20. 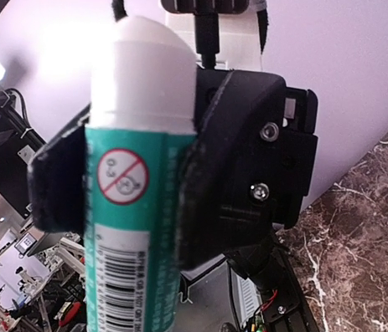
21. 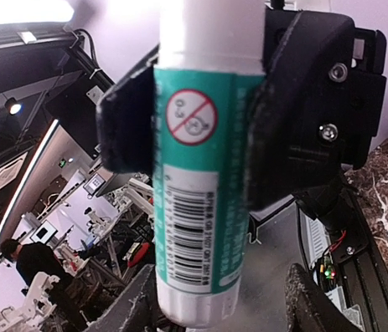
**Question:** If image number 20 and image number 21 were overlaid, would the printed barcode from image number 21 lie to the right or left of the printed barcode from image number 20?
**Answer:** Right.

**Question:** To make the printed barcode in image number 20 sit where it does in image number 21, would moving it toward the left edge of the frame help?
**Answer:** No.

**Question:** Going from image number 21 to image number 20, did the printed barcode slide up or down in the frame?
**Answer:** Down.

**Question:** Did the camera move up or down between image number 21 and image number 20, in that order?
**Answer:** Up.

